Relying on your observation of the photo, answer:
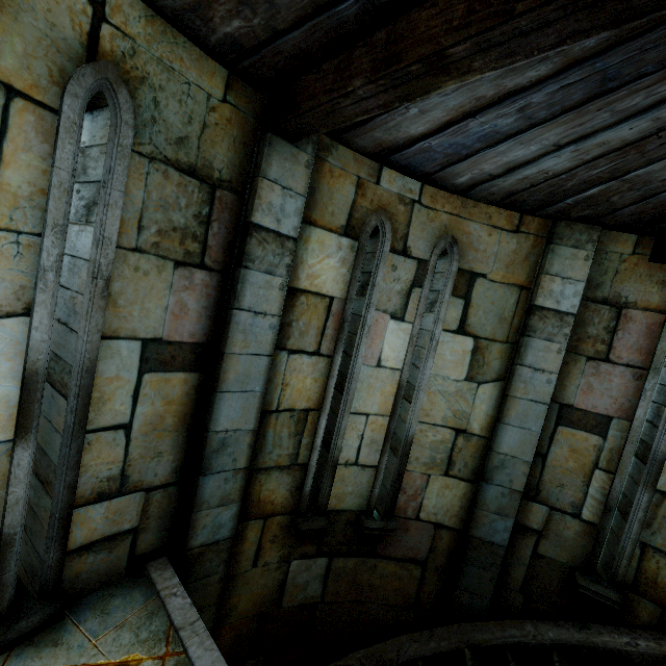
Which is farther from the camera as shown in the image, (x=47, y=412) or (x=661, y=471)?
(x=661, y=471)

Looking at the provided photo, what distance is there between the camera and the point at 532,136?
7.98 feet

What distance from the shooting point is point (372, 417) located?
398 cm

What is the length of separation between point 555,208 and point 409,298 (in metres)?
1.78

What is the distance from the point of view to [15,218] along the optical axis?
178 centimetres

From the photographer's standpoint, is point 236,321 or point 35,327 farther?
point 236,321

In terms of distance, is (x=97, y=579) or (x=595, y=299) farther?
(x=595, y=299)

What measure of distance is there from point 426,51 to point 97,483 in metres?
3.39

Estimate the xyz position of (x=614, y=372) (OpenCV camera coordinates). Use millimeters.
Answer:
(3271, 453, 3869)

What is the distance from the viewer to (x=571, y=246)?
3.83m

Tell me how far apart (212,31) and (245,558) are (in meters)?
4.61

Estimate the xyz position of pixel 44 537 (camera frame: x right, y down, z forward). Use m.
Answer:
(-2.00, 1.42, 2.31)

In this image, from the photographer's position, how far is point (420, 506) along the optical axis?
4258 millimetres

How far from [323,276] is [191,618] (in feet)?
10.0

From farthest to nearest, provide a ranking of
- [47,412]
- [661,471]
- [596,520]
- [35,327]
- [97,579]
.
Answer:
1. [596,520]
2. [661,471]
3. [97,579]
4. [47,412]
5. [35,327]

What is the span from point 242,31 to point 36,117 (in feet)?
4.17

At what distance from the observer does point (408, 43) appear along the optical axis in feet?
5.41

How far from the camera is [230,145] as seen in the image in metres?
2.61

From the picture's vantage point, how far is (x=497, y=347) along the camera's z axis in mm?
4074

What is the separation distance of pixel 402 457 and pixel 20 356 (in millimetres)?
3738

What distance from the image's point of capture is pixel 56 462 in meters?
2.24

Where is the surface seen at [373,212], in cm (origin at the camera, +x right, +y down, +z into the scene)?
(43, -128, 354)

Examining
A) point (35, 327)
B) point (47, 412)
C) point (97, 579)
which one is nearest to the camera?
point (35, 327)
